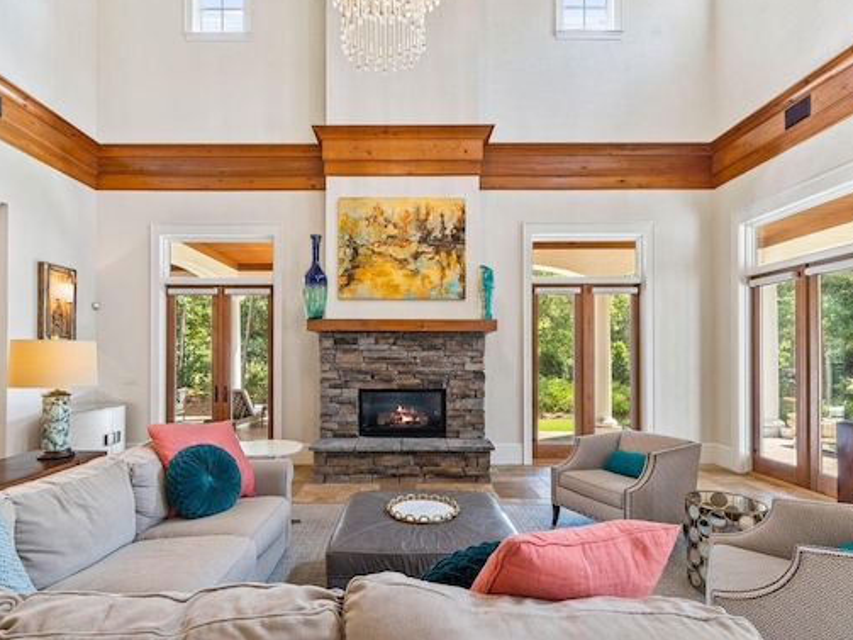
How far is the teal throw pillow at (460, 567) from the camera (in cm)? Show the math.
Opposite edges: (425, 581), (500, 541)
True span: about 21.4 cm
Span in the image = sqrt((500 - 425)^2 + (581 - 541)^2) = 85 px
Focal length: about 530 px
Distance from the camera = focal length * true span / span in the image = 530 * 21.4 / 85 = 133.4 cm
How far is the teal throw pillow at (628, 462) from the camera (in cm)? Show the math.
Opposite edges: (607, 458), (645, 467)
True span: about 28.8 cm
Span in the image = sqrt((645 - 607)^2 + (467 - 458)^2) = 39 px
Distance from the camera = focal length * true span / span in the image = 530 * 28.8 / 39 = 391.4 cm
